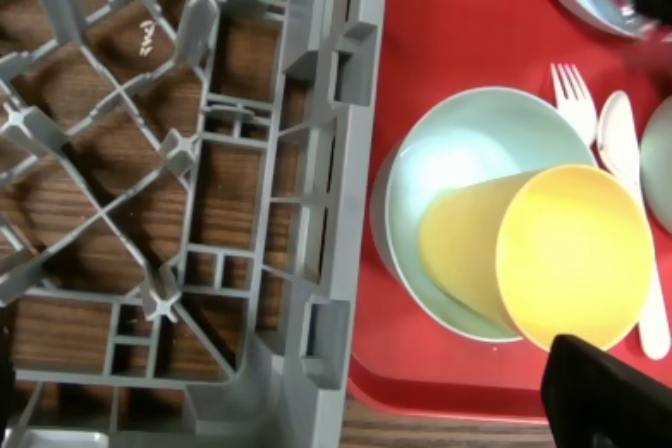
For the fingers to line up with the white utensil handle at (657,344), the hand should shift 22 cm to the right.
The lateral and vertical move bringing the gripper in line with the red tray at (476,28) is 11 cm to the right and 0 cm up.
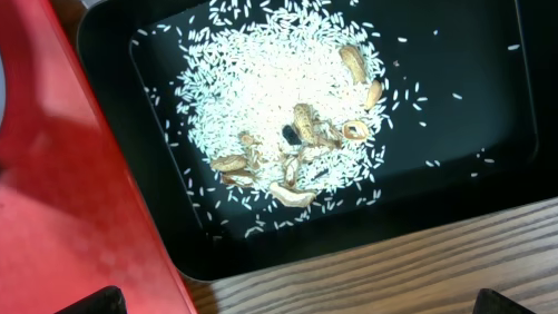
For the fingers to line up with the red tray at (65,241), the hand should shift 19 cm to the left.
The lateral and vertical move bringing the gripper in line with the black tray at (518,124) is 14 cm to the right and 0 cm up.
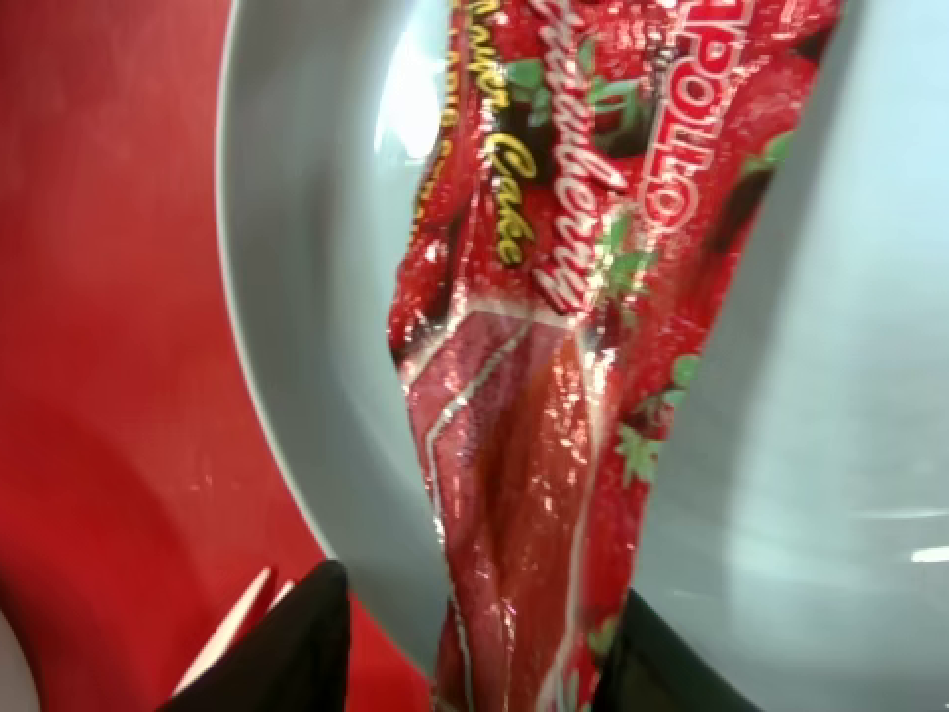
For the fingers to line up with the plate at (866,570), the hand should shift 6 cm to the right.
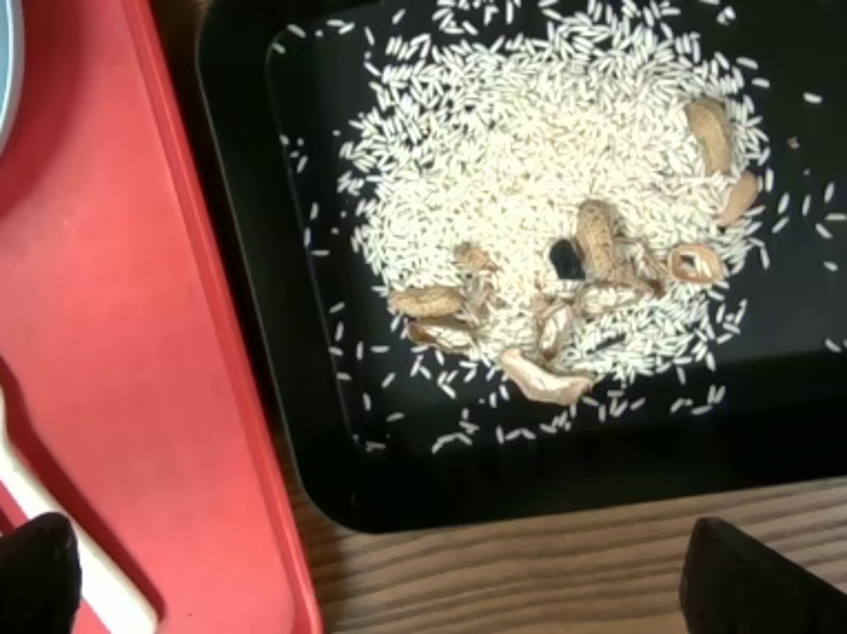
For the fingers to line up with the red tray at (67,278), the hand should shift 12 cm to the left.
